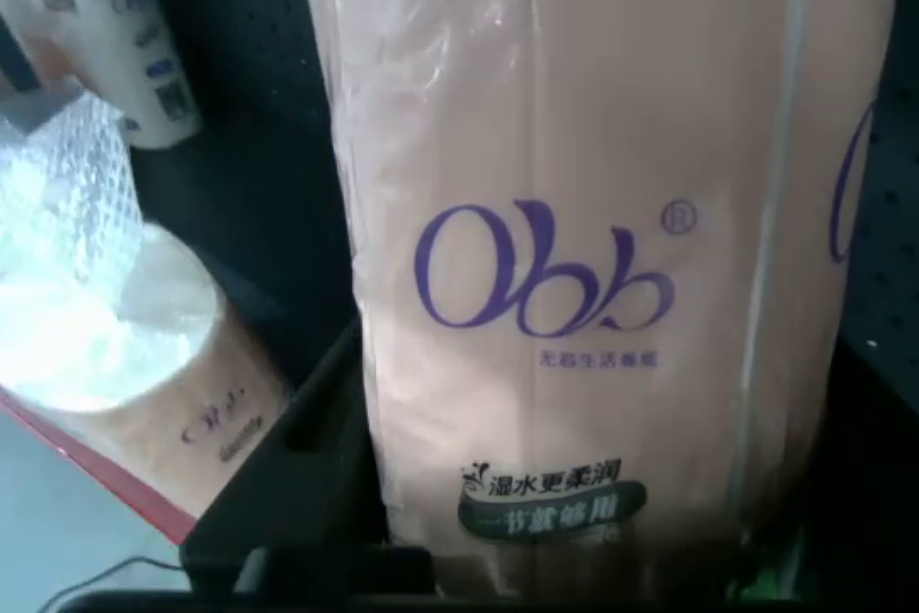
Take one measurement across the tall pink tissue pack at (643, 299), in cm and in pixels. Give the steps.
Real size: about 6.2 cm
Edge pixels: (358, 299), (839, 299)
Size in pixels = 839 - 358 = 481 px
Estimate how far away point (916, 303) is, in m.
0.32
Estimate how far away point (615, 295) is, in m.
0.06
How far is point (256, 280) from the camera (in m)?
0.46
